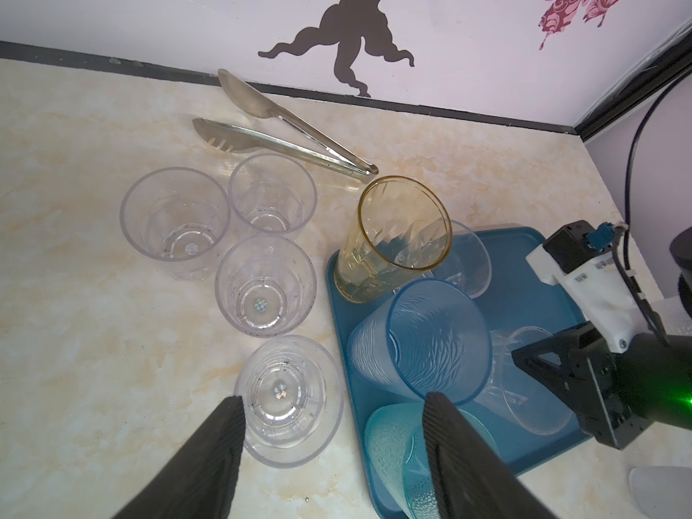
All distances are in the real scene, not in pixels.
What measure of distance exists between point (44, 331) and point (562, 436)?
0.57 meters

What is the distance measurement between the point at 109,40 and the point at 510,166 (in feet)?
2.12

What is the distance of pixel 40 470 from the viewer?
223 mm

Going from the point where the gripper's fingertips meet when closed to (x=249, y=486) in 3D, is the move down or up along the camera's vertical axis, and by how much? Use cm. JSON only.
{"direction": "down", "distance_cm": 14.2}

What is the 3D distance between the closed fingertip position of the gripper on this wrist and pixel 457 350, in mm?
165

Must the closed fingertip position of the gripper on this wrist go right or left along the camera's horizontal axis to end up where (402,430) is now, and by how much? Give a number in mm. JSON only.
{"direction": "right", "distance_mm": 46}

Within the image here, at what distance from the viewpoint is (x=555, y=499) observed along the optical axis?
355 mm

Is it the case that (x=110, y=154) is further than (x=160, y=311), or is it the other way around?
(x=110, y=154)

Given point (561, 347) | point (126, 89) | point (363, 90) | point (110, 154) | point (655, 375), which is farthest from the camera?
point (363, 90)

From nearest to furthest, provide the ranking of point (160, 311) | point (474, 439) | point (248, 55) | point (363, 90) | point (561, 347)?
1. point (474, 439)
2. point (561, 347)
3. point (160, 311)
4. point (248, 55)
5. point (363, 90)

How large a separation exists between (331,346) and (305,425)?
77 millimetres

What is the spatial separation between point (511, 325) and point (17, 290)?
551 millimetres

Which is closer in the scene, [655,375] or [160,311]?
[655,375]

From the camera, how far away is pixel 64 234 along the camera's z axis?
277 millimetres

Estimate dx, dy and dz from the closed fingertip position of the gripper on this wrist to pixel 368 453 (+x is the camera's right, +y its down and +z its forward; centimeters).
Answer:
(2.7, 13.3, 20.2)

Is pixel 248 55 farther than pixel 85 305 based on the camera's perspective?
Yes

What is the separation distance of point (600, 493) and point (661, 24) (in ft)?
2.32

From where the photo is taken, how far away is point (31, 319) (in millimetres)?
249

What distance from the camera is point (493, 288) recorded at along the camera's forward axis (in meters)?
0.42

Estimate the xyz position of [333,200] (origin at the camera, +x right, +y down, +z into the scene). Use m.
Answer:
(-0.018, -0.077, 0.394)

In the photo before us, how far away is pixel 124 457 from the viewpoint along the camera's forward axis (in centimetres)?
24.2

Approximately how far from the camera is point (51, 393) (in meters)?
0.24

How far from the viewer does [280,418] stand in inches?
11.36

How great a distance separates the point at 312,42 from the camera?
41.4 centimetres

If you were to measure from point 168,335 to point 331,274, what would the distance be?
0.18 meters

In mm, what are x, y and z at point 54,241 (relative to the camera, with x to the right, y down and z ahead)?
(-289, -17, 273)

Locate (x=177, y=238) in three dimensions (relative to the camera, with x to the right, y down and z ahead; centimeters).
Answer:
(-18.7, -2.2, 31.2)
